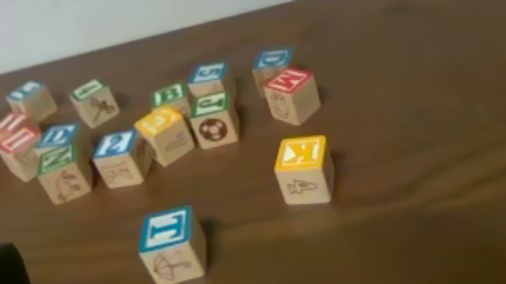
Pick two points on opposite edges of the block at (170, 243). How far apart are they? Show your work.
True span ≈ 4.0 cm
Edge pixels: (163, 213), (180, 281)
Apparent span = √((180 - 163)² + (281 - 213)²) = 70 px
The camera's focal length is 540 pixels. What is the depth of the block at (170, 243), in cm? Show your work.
Distance = focal length × true span / apparent span = 540 × 4.0 / 70 = 30.9 cm
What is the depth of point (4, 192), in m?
0.439
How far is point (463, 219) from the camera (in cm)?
30.4
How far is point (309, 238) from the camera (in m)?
0.321
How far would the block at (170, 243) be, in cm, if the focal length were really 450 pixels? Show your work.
Distance = focal length × true span / apparent span = 450 × 4.0 / 70 = 25.7 cm
